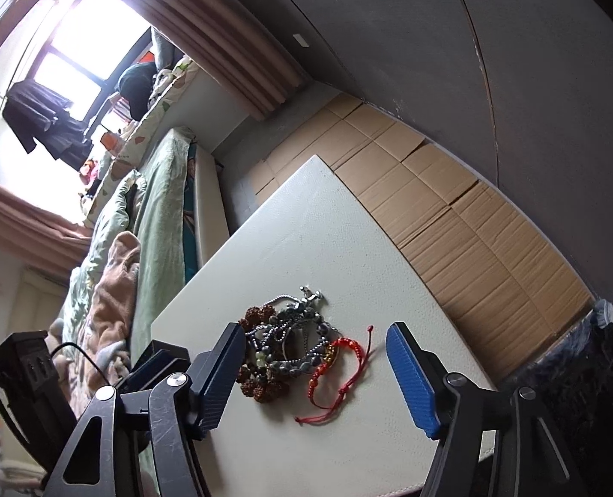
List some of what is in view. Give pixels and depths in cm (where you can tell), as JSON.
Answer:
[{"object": "pink blanket", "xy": [109, 282], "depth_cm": 55.3}, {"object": "red cord bracelet", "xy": [336, 368]}]

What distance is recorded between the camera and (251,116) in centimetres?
160.1

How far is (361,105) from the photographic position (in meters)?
1.08

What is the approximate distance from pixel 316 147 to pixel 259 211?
87.2cm

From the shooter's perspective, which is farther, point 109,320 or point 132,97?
point 132,97

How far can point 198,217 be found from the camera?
0.93 m

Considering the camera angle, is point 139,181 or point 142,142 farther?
point 142,142

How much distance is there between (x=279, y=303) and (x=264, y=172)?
1143 millimetres

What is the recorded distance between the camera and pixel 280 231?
0.32 m

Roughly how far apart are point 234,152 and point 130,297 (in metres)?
1.35

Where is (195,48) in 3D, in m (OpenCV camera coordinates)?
(-0.612, -1.100, 1.042)

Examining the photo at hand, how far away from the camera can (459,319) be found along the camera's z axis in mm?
519

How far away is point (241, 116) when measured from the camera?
1589 mm

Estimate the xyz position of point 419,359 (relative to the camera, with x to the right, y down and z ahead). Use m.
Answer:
(0.039, 0.038, 0.080)

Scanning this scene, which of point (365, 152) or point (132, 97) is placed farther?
point (132, 97)

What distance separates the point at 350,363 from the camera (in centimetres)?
19.6

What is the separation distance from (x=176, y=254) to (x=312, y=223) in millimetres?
547

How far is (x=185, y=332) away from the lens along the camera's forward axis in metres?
0.36
